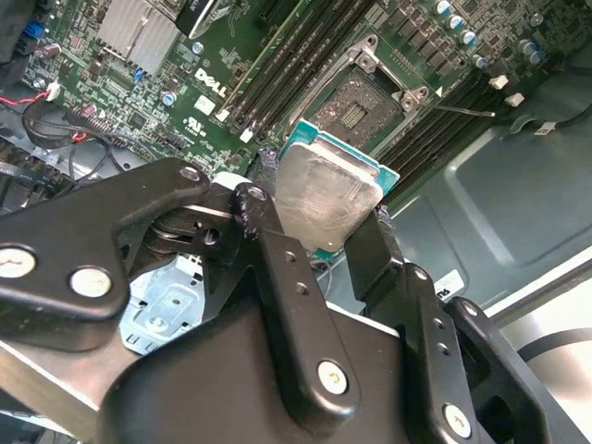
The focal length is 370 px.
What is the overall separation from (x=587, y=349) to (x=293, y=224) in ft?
1.064

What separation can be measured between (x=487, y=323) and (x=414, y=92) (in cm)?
21.3

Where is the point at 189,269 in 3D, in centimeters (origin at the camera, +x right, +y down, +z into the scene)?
(-8.1, 3.8, 28.2)

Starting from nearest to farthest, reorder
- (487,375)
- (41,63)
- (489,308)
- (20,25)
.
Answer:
(487,375) < (489,308) < (20,25) < (41,63)

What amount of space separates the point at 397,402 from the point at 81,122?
31.4 cm

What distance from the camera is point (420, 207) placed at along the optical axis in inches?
12.29

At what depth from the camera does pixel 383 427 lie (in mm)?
66

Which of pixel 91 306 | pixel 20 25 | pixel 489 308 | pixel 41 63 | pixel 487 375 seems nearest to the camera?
pixel 91 306

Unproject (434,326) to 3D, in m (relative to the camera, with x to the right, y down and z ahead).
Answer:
(0.035, 0.027, 0.091)

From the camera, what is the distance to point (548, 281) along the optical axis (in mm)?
186

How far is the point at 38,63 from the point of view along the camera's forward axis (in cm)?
27.1

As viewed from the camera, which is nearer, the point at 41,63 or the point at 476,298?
the point at 476,298

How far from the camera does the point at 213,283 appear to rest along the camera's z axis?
0.371ft

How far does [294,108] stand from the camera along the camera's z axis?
28.6cm

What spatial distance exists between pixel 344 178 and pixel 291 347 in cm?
8.3

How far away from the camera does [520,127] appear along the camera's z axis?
0.873ft

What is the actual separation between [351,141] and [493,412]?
23.6cm

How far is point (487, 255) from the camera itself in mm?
232

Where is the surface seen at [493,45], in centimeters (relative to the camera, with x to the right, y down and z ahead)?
(14.1, -12.4, 25.8)

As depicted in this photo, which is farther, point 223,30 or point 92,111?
point 92,111

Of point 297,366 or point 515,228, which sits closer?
point 297,366

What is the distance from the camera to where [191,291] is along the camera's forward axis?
0.291 metres

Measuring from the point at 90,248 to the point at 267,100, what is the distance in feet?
0.770
